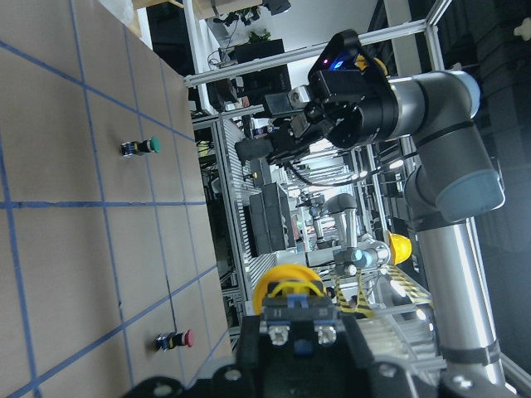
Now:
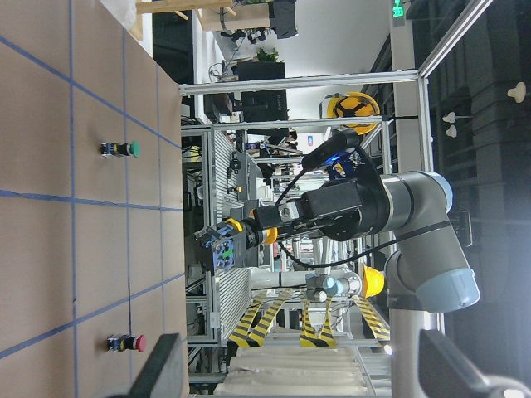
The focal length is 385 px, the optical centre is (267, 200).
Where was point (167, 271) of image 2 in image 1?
[200, 265]
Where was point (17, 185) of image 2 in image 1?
[50, 195]
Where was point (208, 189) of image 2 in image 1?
[225, 180]
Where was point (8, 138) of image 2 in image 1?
[34, 149]
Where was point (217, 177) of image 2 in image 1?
[232, 166]
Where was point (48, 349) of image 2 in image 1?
[102, 356]
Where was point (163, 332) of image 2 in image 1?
[205, 326]
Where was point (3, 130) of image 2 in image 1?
[28, 142]
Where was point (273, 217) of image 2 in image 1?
moved
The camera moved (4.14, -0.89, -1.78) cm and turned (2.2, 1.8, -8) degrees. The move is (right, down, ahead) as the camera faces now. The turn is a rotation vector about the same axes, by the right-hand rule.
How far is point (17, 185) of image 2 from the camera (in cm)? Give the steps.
Match in image 1: (50, 195)
Lens distortion: small
With the camera's turn undone = (50, 195) rotated by (-2.2, -1.8, 8) degrees = (36, 178)
Shift in x = 36 − 17 = 19 px
Pixels from centre = 36 − 267 = -231 px
Depth = (focal length × move right − pixels from centre × move ahead) / shift = (385 × 4.14 − (-231) × (-1.78)) / 19 = (1593.9 − 411.18) / 19 = 1182.72 / 19 = 62.2 cm
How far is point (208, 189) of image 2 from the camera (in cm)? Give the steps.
Match in image 1: (225, 180)
Lens distortion: small
With the camera's turn undone = (225, 180) rotated by (-2.2, -1.8, 8) degrees = (215, 188)
Shift in x = 215 − 208 = 7 px, too small to triangulate
Depth ≈ 204.5 cm
